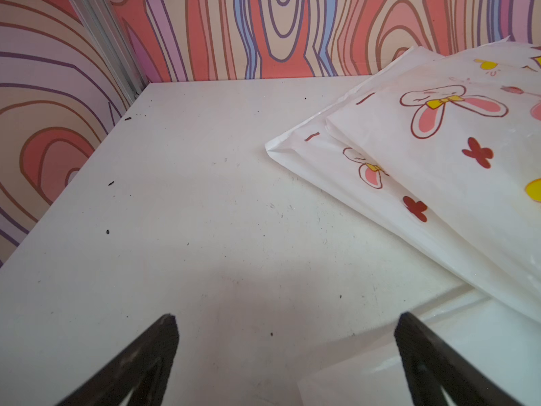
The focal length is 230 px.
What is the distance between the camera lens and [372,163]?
0.21 m

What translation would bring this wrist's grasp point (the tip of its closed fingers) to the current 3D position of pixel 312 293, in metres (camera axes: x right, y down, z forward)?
(0.025, 0.013, 0.068)

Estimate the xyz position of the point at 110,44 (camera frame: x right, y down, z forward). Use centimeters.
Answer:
(-24.9, -23.2, 37.0)

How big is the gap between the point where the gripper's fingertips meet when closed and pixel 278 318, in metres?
0.07

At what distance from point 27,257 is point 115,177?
0.10 m

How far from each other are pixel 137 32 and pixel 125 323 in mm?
410

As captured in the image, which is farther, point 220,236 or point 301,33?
point 301,33

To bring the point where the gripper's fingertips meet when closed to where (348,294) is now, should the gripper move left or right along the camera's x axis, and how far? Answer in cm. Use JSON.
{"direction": "right", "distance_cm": 5.0}

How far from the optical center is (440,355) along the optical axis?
68 millimetres

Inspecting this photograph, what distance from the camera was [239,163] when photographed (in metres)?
0.26

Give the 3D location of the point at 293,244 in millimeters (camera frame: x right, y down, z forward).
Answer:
(20, 32, 189)

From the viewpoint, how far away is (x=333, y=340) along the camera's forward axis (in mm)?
145

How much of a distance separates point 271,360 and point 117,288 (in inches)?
5.06

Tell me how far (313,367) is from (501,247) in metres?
0.14

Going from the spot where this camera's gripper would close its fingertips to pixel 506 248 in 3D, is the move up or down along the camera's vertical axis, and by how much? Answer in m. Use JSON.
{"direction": "up", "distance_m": 0.022}

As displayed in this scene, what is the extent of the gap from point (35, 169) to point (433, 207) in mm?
414

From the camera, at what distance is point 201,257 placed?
19.1cm

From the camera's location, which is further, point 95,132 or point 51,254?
point 95,132

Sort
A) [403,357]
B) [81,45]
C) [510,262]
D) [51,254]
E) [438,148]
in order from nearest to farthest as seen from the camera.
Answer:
[403,357] < [510,262] < [438,148] < [51,254] < [81,45]

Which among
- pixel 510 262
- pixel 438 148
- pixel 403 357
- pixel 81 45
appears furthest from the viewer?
pixel 81 45

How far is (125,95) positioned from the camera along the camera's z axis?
403 mm

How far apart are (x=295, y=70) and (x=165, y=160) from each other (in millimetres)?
267

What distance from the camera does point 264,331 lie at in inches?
6.03

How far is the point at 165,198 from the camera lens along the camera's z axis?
0.23 m

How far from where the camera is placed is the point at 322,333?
14.8 centimetres

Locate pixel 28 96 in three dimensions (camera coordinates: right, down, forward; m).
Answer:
(-0.273, -0.113, 0.274)

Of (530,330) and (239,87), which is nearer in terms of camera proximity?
(530,330)
